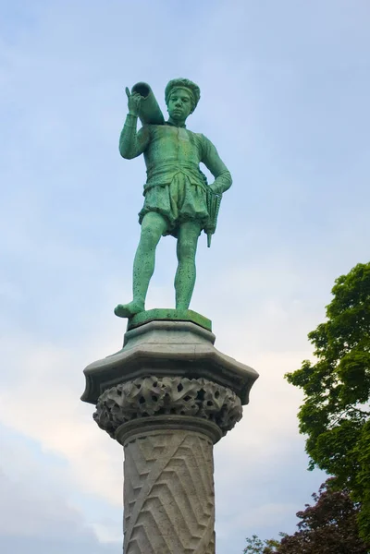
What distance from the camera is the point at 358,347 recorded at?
22266 millimetres

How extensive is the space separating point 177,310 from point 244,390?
3.25ft

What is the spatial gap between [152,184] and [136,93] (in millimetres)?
952

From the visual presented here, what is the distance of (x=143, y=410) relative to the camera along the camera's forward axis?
694cm

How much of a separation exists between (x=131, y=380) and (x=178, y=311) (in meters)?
0.88

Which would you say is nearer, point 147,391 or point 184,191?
point 147,391

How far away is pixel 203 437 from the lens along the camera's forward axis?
706 cm

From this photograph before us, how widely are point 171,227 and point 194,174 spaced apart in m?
0.65

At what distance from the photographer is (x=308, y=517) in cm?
2861

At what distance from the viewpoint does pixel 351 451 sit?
20406mm

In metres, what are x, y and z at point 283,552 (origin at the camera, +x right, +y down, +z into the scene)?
(3.25, 9.10, 26.48)

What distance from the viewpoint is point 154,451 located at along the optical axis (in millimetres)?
6848

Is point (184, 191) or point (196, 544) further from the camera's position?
point (184, 191)

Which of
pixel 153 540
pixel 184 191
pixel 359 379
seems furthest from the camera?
pixel 359 379

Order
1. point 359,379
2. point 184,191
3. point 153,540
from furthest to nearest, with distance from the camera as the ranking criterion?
1. point 359,379
2. point 184,191
3. point 153,540

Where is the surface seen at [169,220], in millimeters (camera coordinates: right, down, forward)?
(-158, -588, 8312)

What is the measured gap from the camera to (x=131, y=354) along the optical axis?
6969mm

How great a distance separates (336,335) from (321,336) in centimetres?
101

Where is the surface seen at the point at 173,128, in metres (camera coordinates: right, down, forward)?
(-0.13, -1.64, 8.89)

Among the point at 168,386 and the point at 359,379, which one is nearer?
the point at 168,386

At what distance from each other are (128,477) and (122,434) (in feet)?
1.40

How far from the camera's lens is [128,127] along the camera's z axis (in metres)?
8.43

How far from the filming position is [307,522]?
28.6 m
